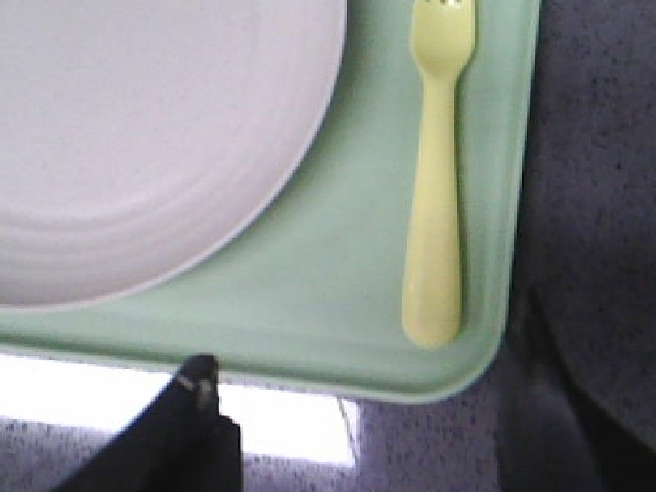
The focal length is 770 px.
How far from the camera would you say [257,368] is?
0.299 meters

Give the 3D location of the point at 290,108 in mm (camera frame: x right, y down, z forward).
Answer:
(-14, -53, 295)

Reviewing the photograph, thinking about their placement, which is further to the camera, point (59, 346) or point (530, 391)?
point (59, 346)

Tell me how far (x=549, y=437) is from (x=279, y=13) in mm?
249

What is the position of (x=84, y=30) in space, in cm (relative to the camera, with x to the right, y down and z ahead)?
(-9.8, -8.7, 31.2)

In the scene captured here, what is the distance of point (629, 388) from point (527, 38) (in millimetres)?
137

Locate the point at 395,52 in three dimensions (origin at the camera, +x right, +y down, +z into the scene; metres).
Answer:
(0.027, -0.077, 0.304)

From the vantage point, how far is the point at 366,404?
0.299 meters

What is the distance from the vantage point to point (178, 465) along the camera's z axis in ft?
0.284

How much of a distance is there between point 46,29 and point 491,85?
18.0cm

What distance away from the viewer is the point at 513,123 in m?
0.294

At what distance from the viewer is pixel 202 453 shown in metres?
0.091

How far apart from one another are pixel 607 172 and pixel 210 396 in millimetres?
235

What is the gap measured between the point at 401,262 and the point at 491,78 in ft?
0.264

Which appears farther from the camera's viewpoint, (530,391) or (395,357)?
(395,357)

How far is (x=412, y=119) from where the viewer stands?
302mm

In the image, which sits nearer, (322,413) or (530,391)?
(530,391)

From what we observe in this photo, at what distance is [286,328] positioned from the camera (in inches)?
11.87

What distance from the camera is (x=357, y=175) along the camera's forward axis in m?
0.303

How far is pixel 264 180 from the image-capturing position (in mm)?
282

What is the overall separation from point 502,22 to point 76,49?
0.171 metres
